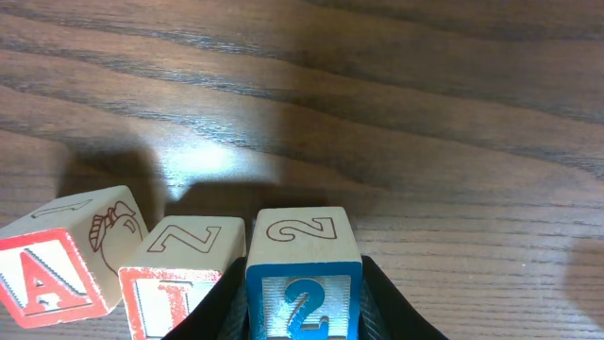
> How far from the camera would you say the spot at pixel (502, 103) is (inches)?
3.8 in
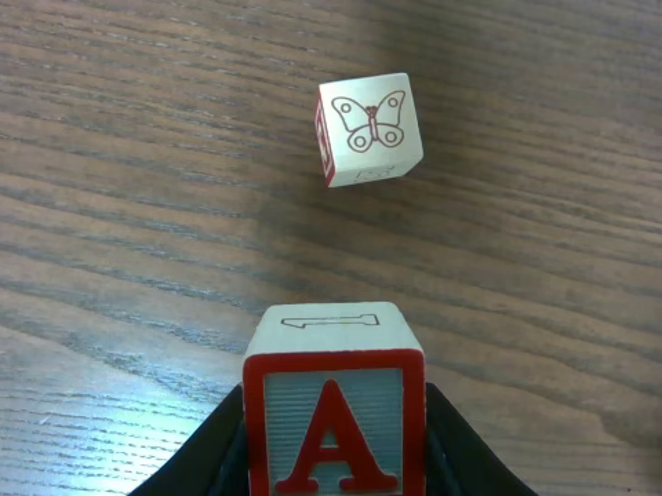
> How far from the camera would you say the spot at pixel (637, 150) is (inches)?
7.4 in
